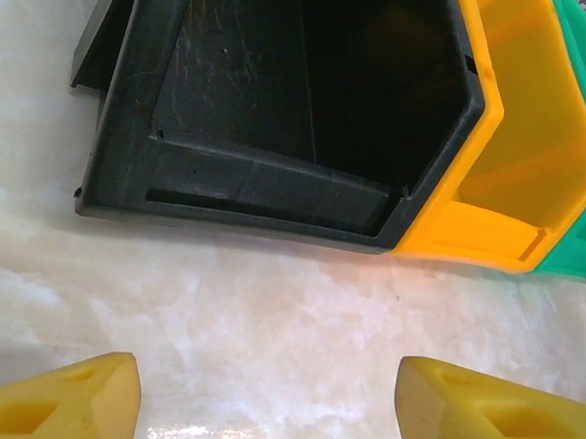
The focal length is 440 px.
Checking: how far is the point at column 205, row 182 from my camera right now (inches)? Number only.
4.9
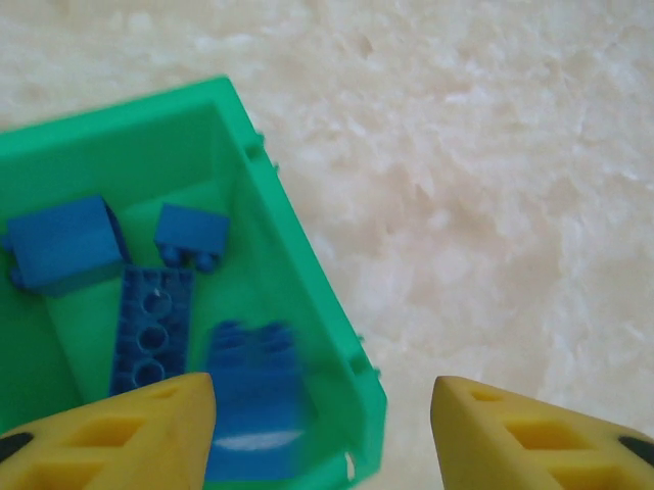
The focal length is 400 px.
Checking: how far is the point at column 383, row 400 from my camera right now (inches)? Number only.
5.7
